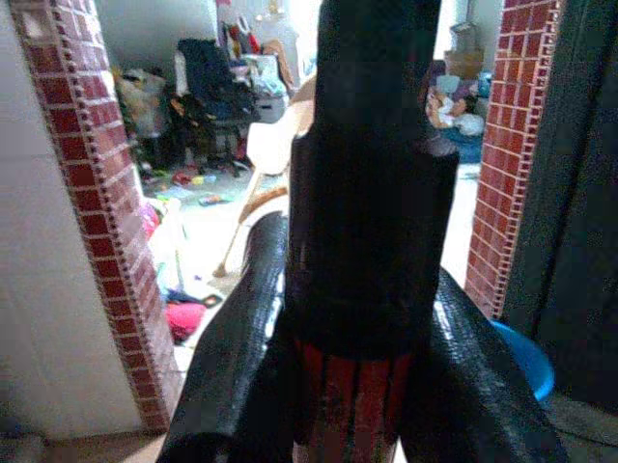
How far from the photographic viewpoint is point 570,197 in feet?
2.729

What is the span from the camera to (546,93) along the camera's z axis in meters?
0.757

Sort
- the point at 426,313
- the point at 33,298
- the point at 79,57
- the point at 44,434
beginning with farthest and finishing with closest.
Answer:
the point at 44,434, the point at 33,298, the point at 79,57, the point at 426,313

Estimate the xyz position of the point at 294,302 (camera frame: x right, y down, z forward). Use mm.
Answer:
(-3, 11, 61)

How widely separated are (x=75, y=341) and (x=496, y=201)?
1.007 m

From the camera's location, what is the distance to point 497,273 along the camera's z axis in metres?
0.940

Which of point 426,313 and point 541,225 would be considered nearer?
point 426,313

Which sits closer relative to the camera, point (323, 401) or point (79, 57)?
point (323, 401)

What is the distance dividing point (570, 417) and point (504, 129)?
2.320 ft

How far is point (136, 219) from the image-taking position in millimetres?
876

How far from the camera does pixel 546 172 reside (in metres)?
0.810

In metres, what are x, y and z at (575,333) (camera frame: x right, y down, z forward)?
(0.626, 0.246, 0.930)

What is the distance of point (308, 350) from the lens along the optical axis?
0.061 meters

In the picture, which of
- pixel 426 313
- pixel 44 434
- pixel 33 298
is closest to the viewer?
pixel 426 313

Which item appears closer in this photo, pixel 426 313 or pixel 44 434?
pixel 426 313

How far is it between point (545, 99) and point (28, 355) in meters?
1.203

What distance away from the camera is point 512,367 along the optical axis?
0.057m

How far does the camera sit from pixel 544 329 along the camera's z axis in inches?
38.18

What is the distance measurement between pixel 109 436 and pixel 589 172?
1.251m

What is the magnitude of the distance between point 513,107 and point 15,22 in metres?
0.917

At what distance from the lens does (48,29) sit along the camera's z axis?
59.7cm

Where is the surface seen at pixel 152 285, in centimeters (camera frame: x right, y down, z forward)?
(-37.9, 13.4, 93.6)

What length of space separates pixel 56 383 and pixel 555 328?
3.888ft
